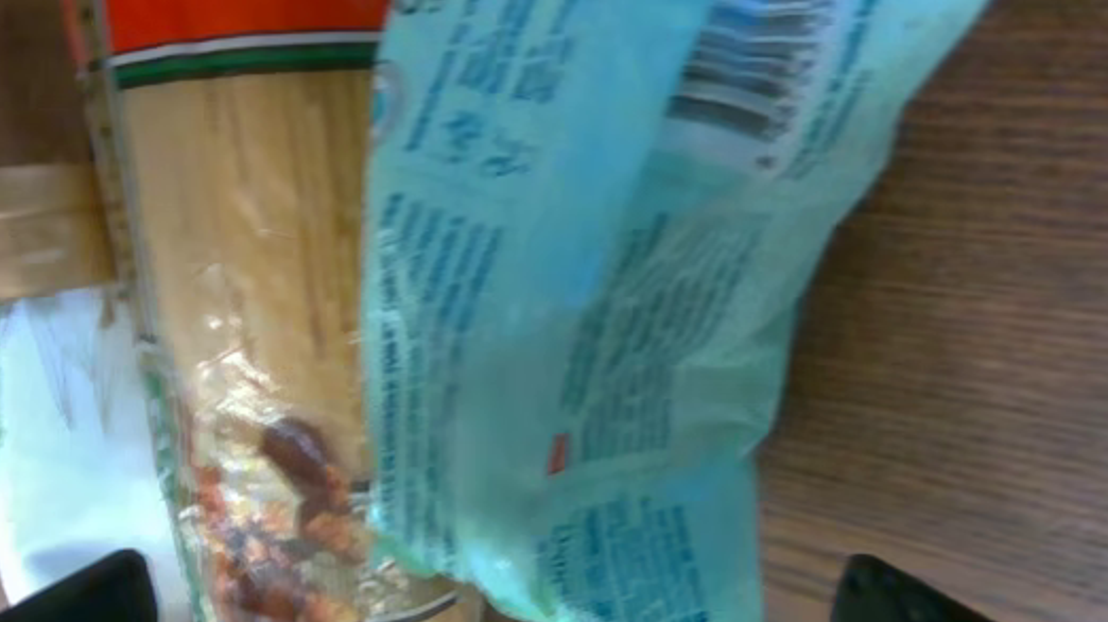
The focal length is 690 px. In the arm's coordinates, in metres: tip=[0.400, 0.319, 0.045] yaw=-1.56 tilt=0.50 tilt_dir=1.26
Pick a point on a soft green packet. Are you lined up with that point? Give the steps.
Soft green packet: pixel (608, 213)
Where the gripper would land: (491, 586)
Error right in the image ≈ 0.012 m
Error up in the image ≈ 0.052 m
Image right, in the arm's axes = (cos(yaw), sin(yaw)) = (cos(-1.56), sin(-1.56)) = (0.011, -1.000)
Image up, in the arm's axes = (-sin(yaw), cos(yaw)) = (1.000, 0.011)
Move = error right × image right + error up × image up = 0.012 × (0.011, -1.000) + 0.052 × (1.000, 0.011) = (0.052, -0.011) m
New position = tip + move = (0.400, 0.319) + (0.052, -0.011) = (0.452, 0.308) m
Distance to move = √(0.052² + (-0.011)²) = 0.053 m
Lined up (within 0.02 m)? 0.053 ≥ 0.02, so no
